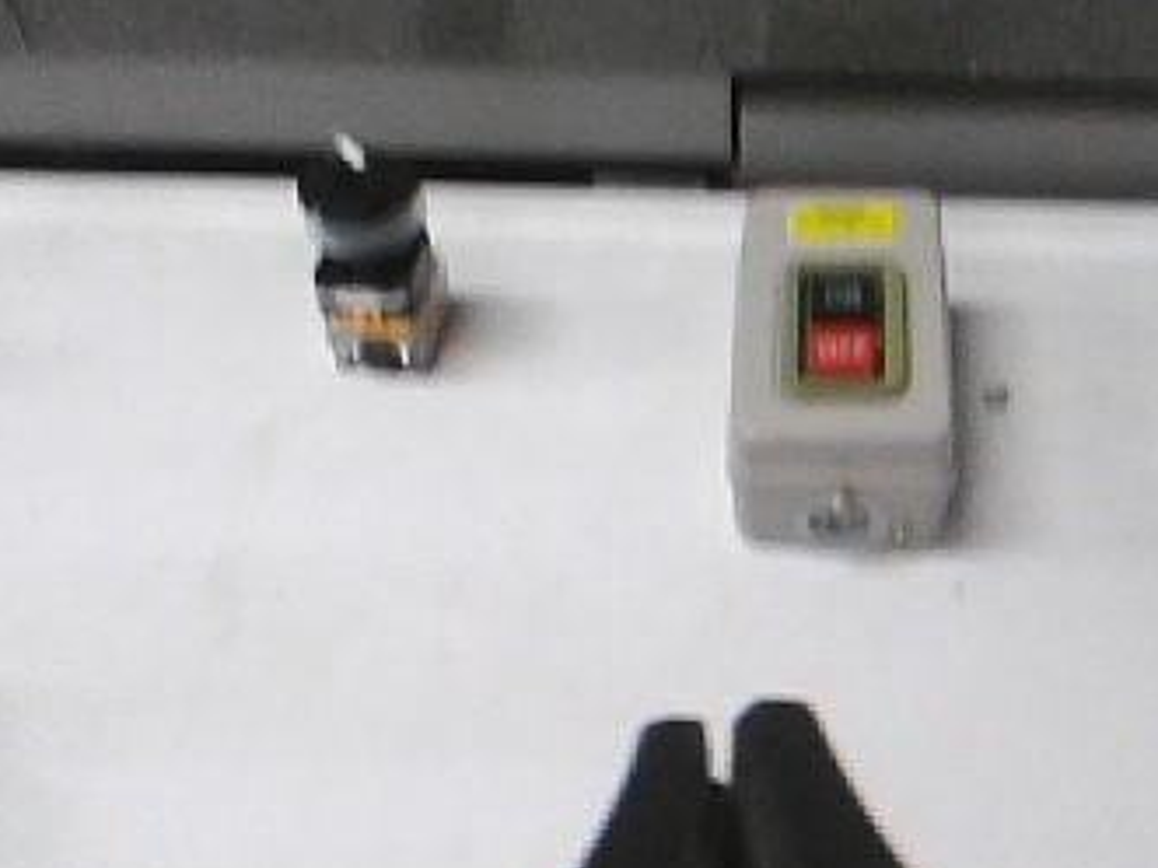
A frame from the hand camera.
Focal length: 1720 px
Can u tell how long the grey control box near <844, 411> is
Measure in m. Digits only. 0.102
how wide the grey control box near <844, 411> is? Measure in m. Digits only. 0.056
I'd like the distance from the camera to the grey control box near <844, 411>. Measure in m. Digits only. 0.437
